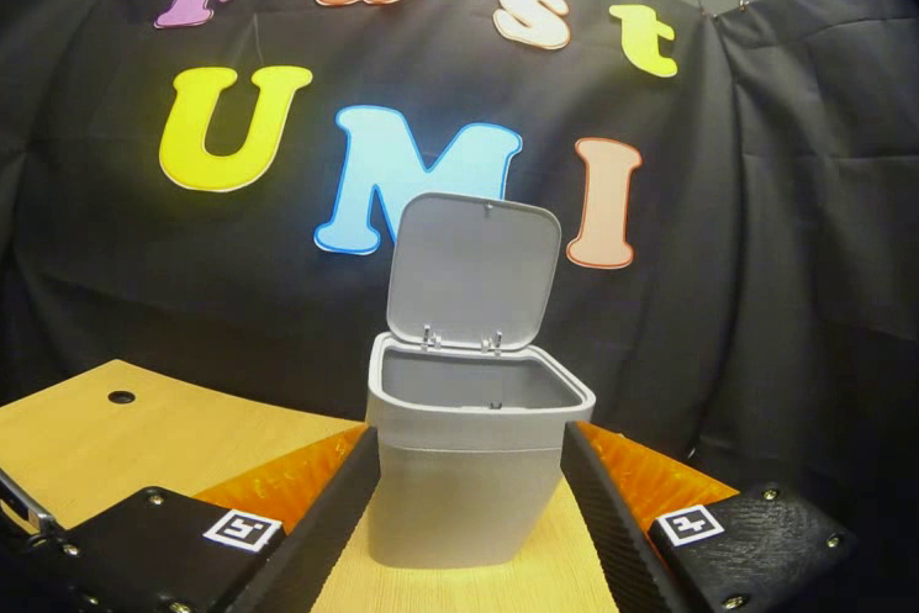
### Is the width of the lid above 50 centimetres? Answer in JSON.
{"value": false}

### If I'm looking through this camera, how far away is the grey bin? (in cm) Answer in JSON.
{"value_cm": 50.8}

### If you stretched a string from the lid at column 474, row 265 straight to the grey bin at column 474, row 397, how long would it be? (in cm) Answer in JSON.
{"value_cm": 20.8}

